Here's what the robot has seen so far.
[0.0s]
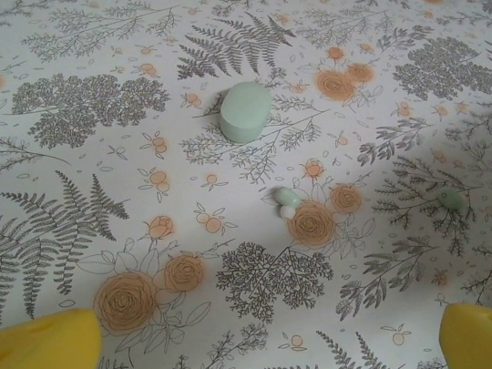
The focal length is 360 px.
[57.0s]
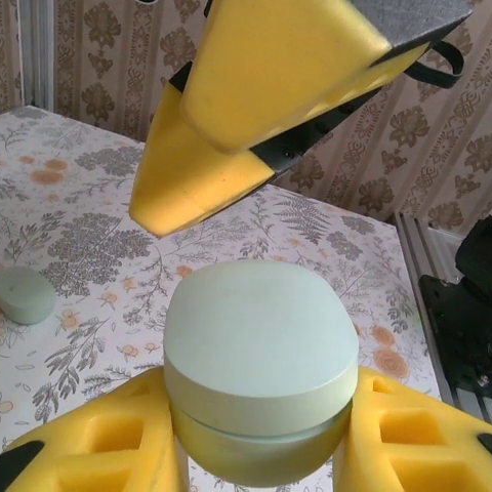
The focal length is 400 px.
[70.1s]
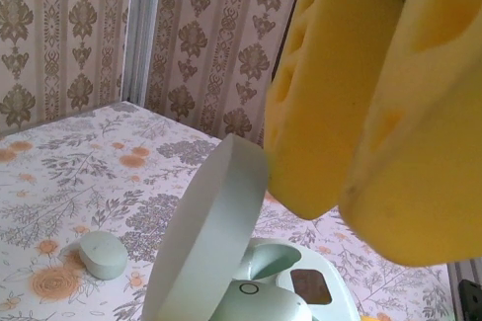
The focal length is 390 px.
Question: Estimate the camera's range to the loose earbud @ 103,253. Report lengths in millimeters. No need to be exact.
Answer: ~401 mm

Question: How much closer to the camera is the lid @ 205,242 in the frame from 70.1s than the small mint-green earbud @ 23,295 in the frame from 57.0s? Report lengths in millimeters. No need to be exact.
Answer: 273 mm

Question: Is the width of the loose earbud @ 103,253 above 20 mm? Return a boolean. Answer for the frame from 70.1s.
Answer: true

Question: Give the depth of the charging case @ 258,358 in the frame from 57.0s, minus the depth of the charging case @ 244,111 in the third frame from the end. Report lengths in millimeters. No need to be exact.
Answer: -239 mm

